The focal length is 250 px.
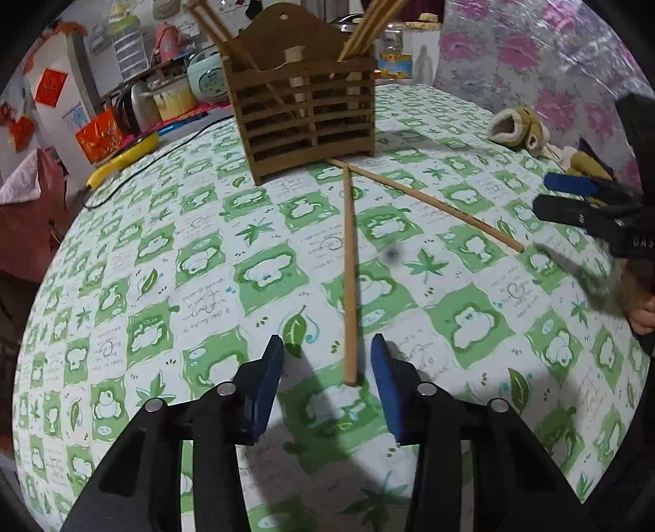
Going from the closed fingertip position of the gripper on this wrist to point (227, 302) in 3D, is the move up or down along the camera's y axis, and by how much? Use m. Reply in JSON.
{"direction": "up", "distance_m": 0.020}

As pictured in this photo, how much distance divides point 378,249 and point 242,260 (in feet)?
0.31

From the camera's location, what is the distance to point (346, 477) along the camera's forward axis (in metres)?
0.08

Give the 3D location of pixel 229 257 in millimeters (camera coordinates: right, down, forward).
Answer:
(-73, -16, 173)

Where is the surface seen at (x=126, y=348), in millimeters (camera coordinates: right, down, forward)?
(-140, 48, 128)

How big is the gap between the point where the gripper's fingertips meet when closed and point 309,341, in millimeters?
10

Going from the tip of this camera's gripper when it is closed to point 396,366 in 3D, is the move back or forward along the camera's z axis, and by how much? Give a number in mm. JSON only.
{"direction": "back", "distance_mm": 39}

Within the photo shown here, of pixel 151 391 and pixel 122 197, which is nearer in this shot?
pixel 151 391

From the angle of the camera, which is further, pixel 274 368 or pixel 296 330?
pixel 296 330

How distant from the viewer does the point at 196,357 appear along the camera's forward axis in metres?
0.12

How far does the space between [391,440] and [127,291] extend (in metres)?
0.21

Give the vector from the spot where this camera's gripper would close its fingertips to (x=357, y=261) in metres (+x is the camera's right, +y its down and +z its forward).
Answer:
(0.018, -0.046, 0.032)

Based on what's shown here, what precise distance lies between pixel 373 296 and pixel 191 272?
12.9 cm

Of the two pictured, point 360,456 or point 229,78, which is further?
point 229,78

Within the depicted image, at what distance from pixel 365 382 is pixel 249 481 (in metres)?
0.07

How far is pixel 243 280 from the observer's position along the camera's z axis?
0.16m

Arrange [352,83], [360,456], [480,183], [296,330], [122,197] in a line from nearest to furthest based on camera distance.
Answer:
1. [360,456]
2. [296,330]
3. [352,83]
4. [480,183]
5. [122,197]

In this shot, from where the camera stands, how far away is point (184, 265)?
17.1 centimetres

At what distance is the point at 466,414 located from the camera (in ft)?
0.21

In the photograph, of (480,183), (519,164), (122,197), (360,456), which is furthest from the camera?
(122,197)

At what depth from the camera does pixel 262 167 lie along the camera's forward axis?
0.23 meters

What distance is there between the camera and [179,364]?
4.79 inches

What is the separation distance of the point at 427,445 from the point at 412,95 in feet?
2.22

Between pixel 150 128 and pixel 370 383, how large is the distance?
107.5cm

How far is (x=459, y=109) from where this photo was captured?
1.358 ft

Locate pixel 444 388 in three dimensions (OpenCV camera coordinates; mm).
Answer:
(57, 54, 107)

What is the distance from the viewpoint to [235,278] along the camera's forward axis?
0.16 m
